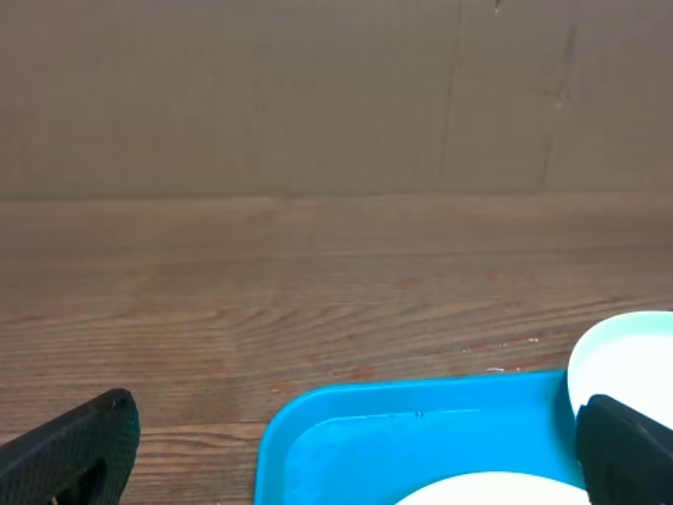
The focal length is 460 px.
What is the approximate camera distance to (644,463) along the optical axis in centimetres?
7.2

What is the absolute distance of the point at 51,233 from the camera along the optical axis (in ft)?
1.762

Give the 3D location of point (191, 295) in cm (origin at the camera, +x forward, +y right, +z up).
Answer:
(42.4, -13.2, -3.9)

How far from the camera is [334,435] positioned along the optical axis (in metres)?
0.282

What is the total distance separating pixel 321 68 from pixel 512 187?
306 millimetres

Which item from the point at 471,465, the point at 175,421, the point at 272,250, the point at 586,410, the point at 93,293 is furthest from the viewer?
the point at 272,250

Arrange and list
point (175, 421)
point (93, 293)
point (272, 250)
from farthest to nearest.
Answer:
point (272, 250), point (93, 293), point (175, 421)

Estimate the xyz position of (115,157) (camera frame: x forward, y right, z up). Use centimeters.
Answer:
(60.2, -28.5, 12.3)

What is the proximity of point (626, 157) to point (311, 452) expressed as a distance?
0.595m

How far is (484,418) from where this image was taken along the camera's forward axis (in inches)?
11.39

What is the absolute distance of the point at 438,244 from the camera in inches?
19.58

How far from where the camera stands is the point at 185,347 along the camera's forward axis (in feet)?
1.187

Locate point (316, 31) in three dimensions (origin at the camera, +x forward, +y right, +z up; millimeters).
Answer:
(532, -23, 258)

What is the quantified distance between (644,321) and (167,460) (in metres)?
0.333

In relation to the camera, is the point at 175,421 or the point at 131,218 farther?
the point at 131,218

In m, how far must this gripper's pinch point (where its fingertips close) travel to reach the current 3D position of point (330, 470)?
0.190

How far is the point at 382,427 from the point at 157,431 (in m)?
0.142

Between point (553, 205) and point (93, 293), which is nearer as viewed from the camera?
point (93, 293)

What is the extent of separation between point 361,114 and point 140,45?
26.9 cm

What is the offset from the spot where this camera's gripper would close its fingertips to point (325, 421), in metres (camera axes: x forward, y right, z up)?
(0.195, -0.010, -0.074)

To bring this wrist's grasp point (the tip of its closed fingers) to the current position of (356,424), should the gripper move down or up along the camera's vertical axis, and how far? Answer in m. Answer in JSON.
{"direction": "down", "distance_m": 0.075}

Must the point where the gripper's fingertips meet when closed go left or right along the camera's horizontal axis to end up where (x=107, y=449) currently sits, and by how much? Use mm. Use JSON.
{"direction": "left", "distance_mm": 46}

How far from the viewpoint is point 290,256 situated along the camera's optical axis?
48.2cm

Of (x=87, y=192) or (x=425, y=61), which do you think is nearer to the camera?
(x=425, y=61)

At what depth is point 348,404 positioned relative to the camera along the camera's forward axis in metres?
0.294

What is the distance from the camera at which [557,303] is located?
40.1 centimetres
